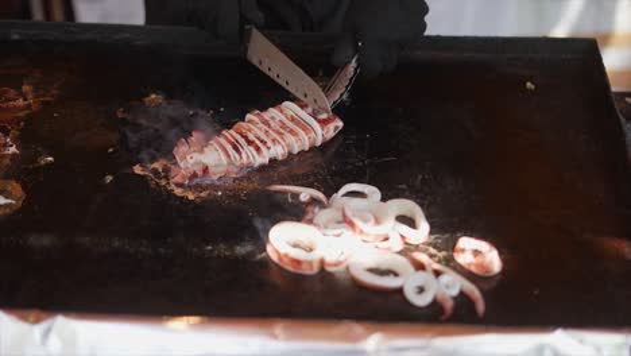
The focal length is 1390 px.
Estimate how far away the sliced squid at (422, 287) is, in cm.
120.7
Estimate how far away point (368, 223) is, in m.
1.258
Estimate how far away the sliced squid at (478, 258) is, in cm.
123.5
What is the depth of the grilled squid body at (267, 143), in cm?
135.0
